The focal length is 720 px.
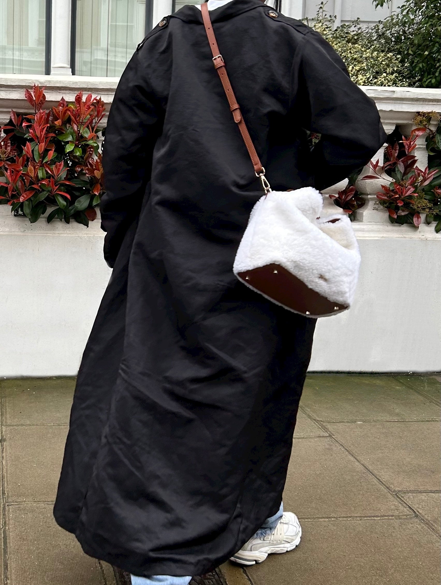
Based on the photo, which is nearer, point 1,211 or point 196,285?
point 196,285

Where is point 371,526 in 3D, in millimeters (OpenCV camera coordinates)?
(614, 950, 2936)

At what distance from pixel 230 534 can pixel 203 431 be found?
0.35m

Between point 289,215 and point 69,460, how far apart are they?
108 cm

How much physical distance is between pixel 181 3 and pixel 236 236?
8451mm

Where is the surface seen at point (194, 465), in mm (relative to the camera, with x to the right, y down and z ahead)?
(-75, 501, 2096)

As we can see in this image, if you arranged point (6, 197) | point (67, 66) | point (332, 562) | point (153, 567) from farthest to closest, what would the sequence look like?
point (67, 66) > point (6, 197) > point (332, 562) > point (153, 567)

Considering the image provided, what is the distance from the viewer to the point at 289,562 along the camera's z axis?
8.73 feet

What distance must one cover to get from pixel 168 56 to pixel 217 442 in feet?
3.71

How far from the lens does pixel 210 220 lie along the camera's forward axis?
81.8 inches

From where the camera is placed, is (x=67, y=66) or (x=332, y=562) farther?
(x=67, y=66)

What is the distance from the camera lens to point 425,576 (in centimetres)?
258

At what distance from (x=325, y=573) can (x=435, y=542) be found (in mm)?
521

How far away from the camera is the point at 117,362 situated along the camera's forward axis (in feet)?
7.43

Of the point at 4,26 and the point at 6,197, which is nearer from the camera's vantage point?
the point at 6,197

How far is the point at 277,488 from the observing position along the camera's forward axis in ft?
7.84

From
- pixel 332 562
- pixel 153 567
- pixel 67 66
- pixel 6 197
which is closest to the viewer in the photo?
pixel 153 567

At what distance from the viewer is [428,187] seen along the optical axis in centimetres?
470

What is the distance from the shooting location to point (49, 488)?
3094 mm

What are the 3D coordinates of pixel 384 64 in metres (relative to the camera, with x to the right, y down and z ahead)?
(1.92, -2.66, 8.45)

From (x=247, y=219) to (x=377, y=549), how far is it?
58.0 inches

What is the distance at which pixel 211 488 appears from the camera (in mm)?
2107

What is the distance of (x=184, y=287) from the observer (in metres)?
2.08
